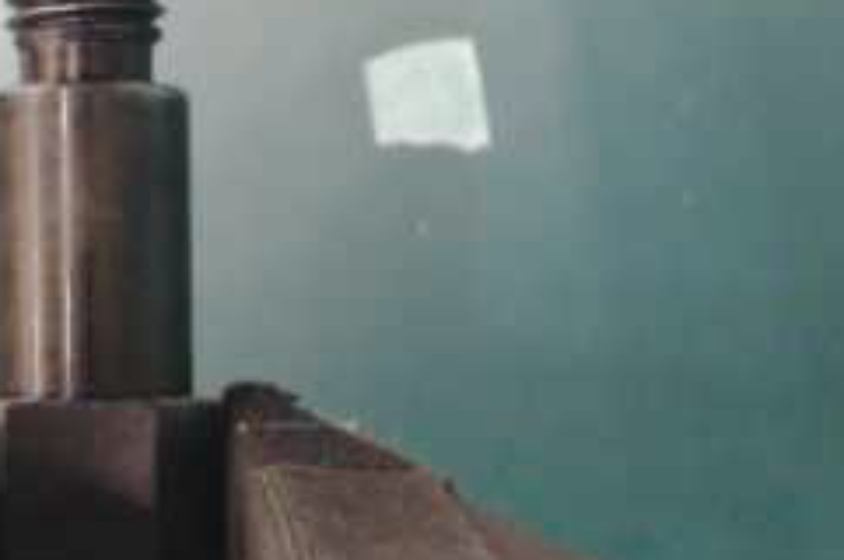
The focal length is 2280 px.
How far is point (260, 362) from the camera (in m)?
0.24
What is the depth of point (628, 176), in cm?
24.6
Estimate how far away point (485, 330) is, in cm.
24.2
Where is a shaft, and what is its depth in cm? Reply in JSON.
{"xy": [85, 250], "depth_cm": 15.3}
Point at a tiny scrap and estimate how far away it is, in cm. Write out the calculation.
Location: (429, 92)
Edge pixels: (370, 109), (484, 91)
Size in pixels = sqrt((484 - 370)**2 + (109 - 91)**2) = 115 px
Physical size ~ 1.3 cm
Depth = focal length * physical size / size in pixels = 2280 * 1.3 / 115 = 25.8 cm
